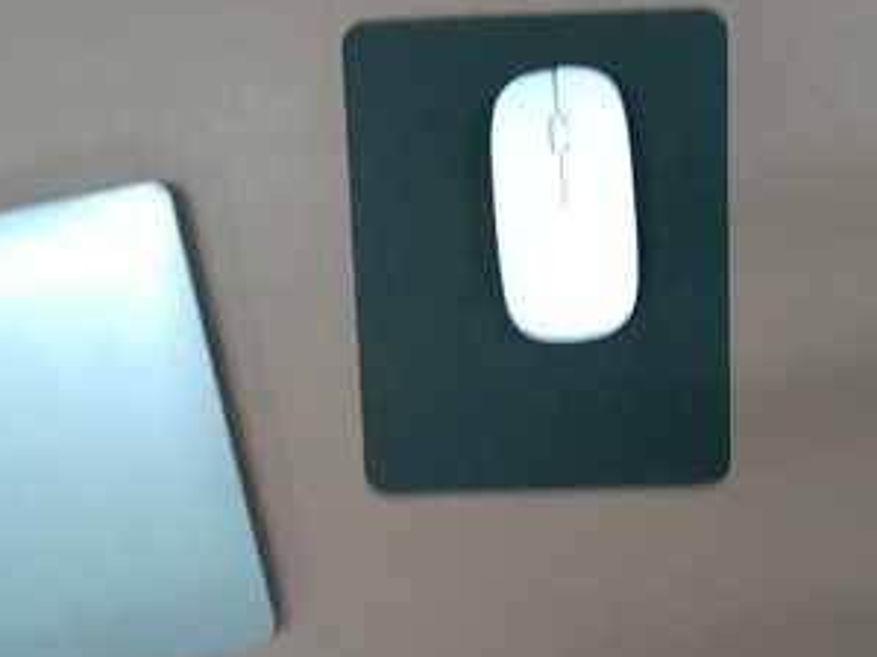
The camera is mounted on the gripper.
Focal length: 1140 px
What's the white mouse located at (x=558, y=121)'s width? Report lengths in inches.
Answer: 2.3 inches
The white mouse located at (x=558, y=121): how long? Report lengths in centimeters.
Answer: 11.4 centimeters
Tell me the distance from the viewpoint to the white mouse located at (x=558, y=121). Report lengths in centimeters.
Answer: 46.9 centimeters
